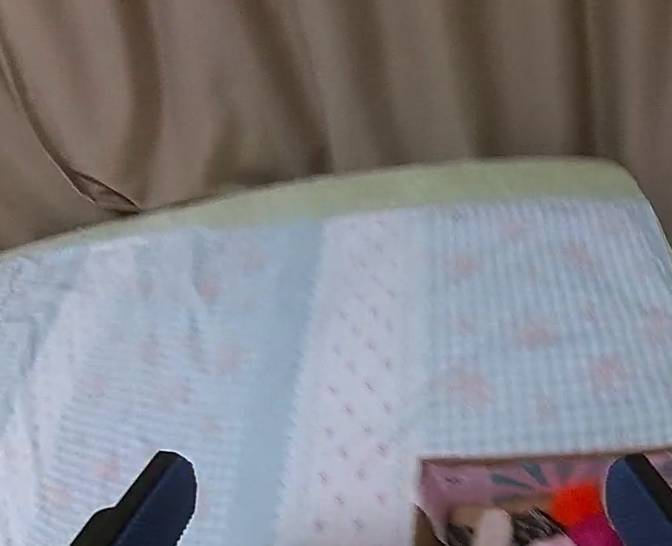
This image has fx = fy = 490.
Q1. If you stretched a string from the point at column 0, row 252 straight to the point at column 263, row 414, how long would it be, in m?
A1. approx. 1.023 metres

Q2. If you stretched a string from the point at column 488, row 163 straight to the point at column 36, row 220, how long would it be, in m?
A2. approx. 1.046 metres

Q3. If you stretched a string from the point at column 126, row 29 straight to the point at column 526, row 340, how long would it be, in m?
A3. approx. 0.800 metres

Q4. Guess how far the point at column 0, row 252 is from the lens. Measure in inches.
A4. approx. 43.7 inches

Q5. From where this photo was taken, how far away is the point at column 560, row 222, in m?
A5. approx. 0.661 metres

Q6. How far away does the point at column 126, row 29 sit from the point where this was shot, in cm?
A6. approx. 71.6 centimetres

